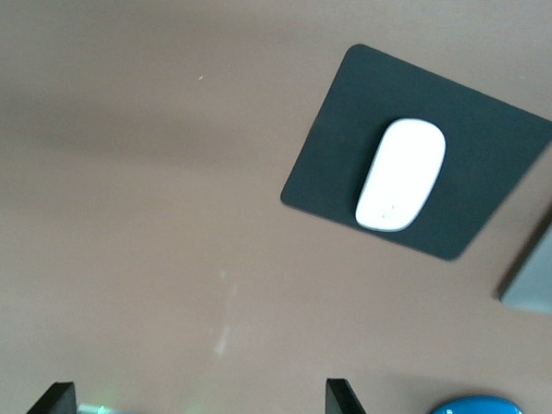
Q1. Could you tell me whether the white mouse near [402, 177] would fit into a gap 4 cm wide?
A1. No

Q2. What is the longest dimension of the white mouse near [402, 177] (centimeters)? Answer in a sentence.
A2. From one end to the other, the white mouse near [402, 177] is roughly 11.0 cm.

